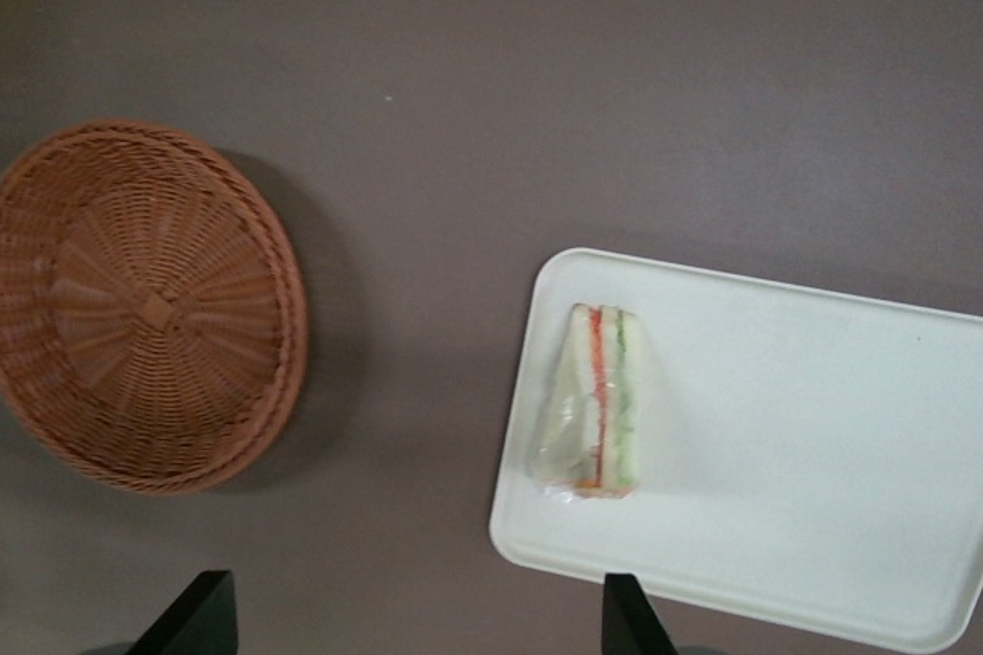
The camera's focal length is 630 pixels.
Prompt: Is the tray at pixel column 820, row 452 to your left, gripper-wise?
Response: No

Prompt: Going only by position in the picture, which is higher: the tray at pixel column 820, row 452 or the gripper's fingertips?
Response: The tray at pixel column 820, row 452

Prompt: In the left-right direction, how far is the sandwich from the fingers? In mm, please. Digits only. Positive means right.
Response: 113

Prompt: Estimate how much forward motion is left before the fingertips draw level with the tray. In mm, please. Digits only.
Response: 305

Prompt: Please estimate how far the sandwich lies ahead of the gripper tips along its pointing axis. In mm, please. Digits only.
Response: 329

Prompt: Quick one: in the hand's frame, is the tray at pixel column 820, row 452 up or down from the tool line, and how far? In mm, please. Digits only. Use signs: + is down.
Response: 55

